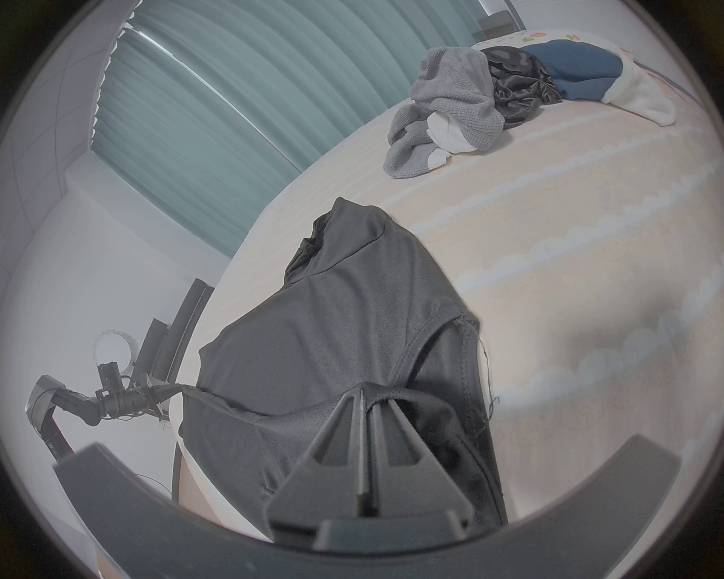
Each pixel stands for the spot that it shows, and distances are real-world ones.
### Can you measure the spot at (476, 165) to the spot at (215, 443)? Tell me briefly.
Around 50.2 centimetres, point to point.

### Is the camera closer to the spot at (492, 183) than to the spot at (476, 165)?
yes

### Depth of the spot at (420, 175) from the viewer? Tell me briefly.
About 23.2 centimetres.

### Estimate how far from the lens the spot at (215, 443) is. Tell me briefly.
19.8 centimetres from the camera.

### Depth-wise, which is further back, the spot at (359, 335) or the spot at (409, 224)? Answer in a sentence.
That would be the spot at (409, 224).

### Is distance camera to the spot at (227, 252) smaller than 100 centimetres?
no

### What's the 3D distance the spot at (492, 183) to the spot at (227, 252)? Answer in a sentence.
My estimate is 274.8 centimetres.

